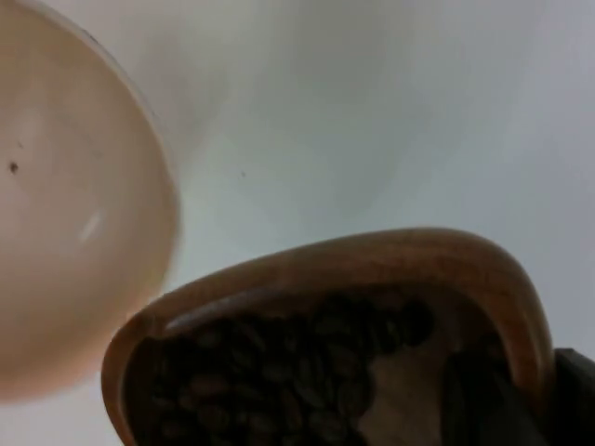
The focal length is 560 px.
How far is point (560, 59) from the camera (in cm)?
34.1
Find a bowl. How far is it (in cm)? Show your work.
Pixel: (74, 214)
Edges: (90, 38), (90, 373)
Span in pixels = 373 − 38 = 335 px
Actual span ≈ 19.7 cm
Depth = focal length × actual span / span in pixels = 560 × 19.7 / 335 = 32.9 cm
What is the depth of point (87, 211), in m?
0.33
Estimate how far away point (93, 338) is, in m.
0.34
